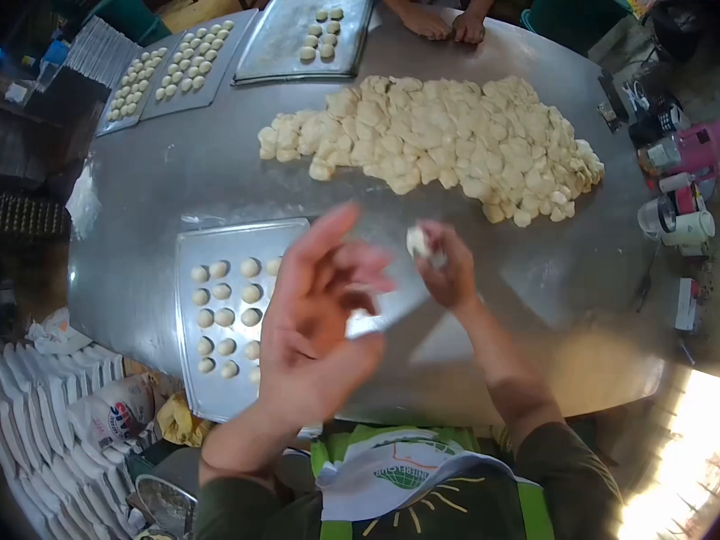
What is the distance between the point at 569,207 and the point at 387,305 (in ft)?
1.617

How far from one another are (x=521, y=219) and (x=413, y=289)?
0.284 metres

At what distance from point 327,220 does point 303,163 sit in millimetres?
457

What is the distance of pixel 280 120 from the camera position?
1.734 ft

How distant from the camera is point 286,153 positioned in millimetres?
542

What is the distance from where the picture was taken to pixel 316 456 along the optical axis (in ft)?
1.603

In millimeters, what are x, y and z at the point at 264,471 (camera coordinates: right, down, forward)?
(-112, 237, 247)

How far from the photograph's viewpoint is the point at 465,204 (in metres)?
0.536

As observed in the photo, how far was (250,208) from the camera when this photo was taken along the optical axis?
1.844 ft

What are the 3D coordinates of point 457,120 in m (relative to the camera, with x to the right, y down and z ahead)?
(0.197, -0.302, 0.475)

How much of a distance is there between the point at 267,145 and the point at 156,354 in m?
0.618

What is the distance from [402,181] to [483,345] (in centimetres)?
34.2

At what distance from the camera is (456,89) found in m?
0.500

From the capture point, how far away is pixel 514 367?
0.364m

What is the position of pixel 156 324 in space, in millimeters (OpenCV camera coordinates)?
(-538, 141, 578)

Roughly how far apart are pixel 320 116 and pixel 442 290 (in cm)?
43.0

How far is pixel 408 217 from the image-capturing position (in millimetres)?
542

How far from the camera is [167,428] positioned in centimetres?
117.6
